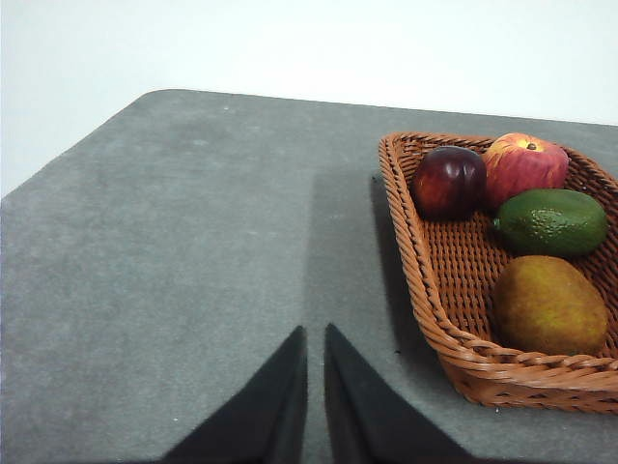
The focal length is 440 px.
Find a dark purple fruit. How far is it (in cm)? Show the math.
Pixel: (448, 183)
Edge pixels: (411, 183), (485, 183)
Apparent size = 485 - 411 = 74 px
True size: about 6.1 cm
Depth = focal length * true size / apparent size = 440 * 6.1 / 74 = 36.3 cm
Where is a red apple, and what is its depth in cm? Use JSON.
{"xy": [522, 165], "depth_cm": 36.0}
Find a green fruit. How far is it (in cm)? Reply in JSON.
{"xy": [552, 221], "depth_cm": 32.2}
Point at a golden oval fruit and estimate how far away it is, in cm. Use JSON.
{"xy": [548, 305], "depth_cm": 24.1}
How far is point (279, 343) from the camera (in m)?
0.272
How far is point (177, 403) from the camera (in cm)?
23.2
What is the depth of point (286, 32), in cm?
65.5
